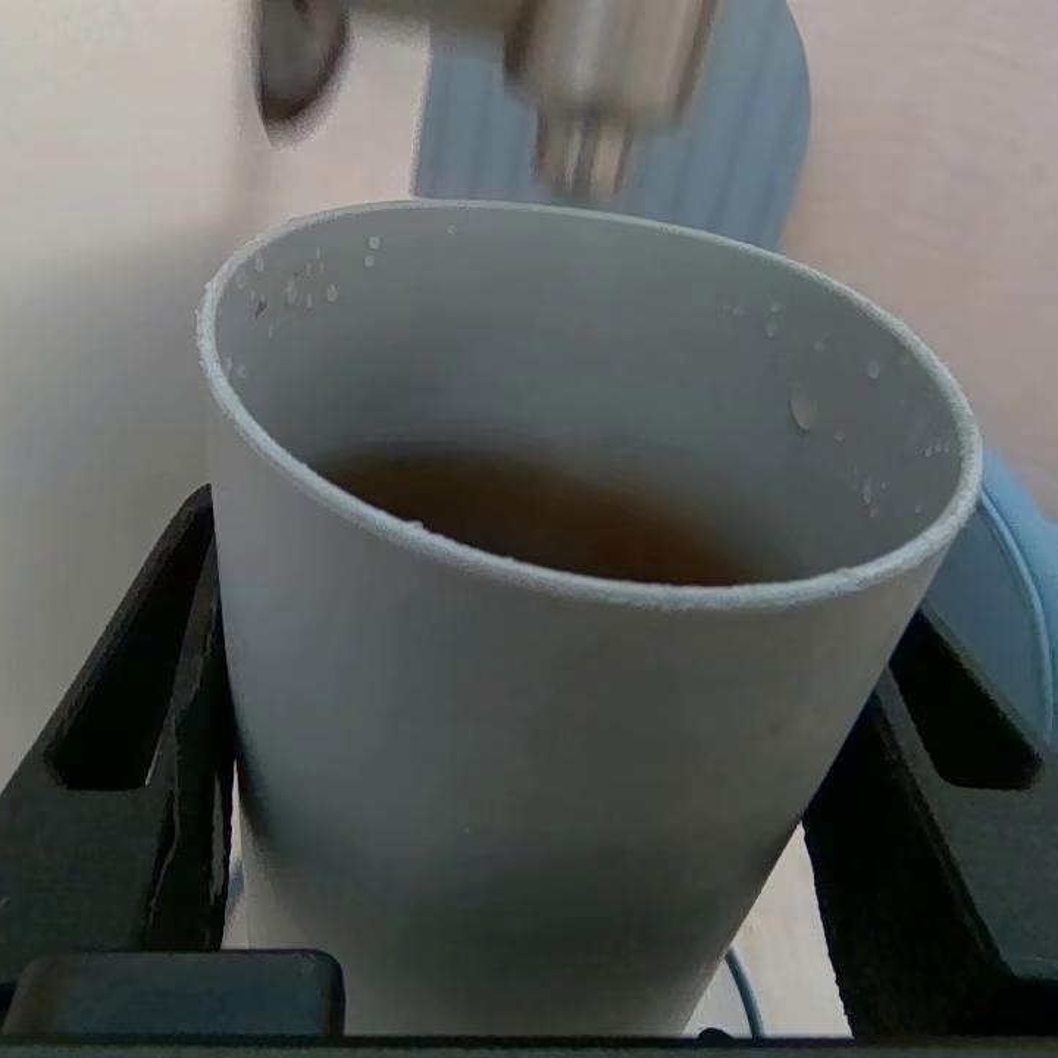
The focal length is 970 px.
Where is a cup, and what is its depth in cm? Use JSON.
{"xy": [544, 736], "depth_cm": 6.9}
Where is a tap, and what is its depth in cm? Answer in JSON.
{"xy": [603, 56], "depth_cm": 13.4}
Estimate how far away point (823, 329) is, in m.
0.100
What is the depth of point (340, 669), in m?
0.073
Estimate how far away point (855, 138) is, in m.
1.039
